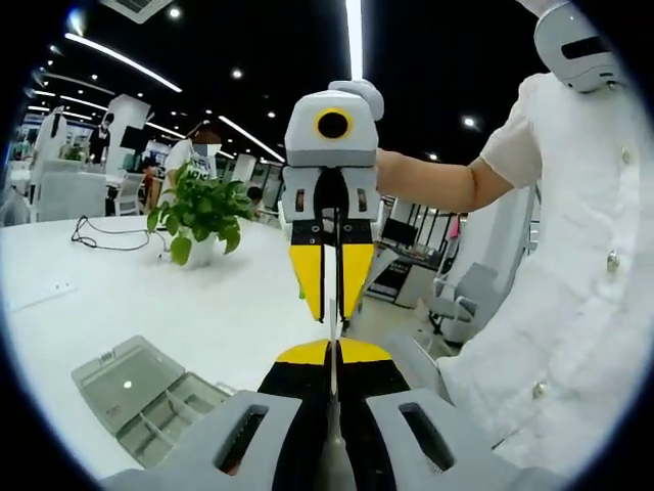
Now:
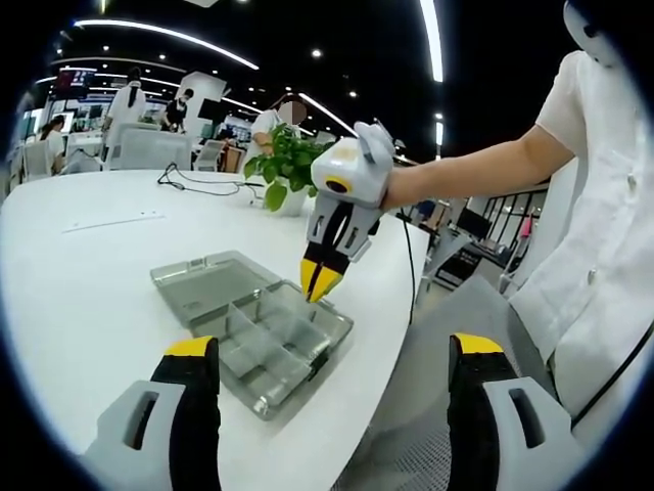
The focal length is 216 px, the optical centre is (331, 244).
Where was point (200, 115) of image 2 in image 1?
[122, 144]
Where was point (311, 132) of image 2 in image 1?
[231, 155]
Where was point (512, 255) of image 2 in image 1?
[443, 257]
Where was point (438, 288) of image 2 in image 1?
[372, 301]
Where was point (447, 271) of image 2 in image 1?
[378, 283]
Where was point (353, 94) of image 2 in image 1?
[271, 115]
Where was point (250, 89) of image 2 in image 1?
[173, 113]
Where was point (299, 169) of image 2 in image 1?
[202, 216]
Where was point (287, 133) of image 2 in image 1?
[190, 174]
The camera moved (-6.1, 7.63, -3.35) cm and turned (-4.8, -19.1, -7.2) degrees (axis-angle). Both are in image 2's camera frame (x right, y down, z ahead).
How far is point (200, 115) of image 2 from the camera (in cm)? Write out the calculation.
Same point in image 1: (122, 144)
Lens distortion: too large to triangulate
Depth ≈ 257.1 cm
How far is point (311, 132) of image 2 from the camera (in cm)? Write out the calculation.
Same point in image 1: (231, 155)
Lens distortion: too large to triangulate
Depth ≈ 536.0 cm
